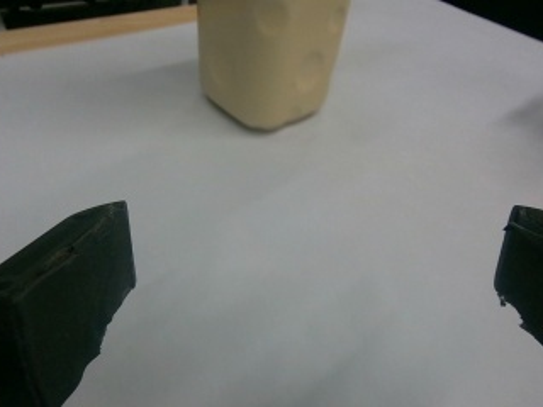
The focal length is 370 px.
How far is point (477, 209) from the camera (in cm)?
25.1
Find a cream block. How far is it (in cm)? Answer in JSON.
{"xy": [268, 38], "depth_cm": 22.2}
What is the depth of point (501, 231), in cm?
23.8
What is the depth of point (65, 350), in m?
0.06
